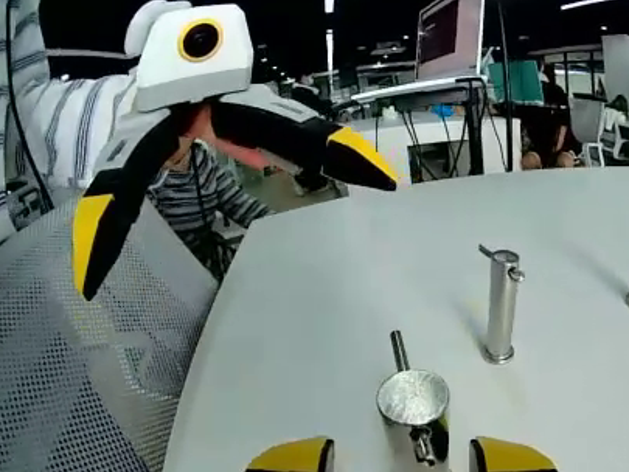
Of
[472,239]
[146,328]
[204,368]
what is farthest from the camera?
[472,239]

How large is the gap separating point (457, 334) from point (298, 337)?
0.10 meters

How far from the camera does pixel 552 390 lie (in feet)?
0.38

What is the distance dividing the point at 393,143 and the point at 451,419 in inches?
73.96

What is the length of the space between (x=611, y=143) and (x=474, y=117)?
10.109 feet

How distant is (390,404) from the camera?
7.4 centimetres

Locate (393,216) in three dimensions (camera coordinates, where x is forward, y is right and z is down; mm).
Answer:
(391, 95, -25)

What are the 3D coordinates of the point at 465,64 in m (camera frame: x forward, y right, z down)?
(0.538, 0.269, -0.354)

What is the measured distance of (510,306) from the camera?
132mm

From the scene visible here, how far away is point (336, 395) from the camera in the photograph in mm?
159

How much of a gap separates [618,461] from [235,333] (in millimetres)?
255

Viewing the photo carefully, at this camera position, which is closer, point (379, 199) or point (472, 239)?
point (472, 239)

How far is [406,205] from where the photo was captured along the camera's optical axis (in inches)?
16.46

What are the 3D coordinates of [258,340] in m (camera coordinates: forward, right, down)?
(0.223, -0.042, 0.072)

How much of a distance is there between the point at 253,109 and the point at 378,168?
3.56 inches

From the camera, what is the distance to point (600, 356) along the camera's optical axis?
0.395ft

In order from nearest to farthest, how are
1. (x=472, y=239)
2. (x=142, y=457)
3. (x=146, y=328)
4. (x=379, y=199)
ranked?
(x=142, y=457) → (x=146, y=328) → (x=472, y=239) → (x=379, y=199)

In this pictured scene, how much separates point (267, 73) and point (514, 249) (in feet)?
18.29

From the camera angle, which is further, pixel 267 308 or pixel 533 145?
pixel 533 145

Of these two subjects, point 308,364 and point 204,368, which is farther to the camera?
point 204,368

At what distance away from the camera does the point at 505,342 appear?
14.1cm

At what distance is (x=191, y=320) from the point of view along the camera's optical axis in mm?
282

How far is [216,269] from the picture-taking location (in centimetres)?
77.2
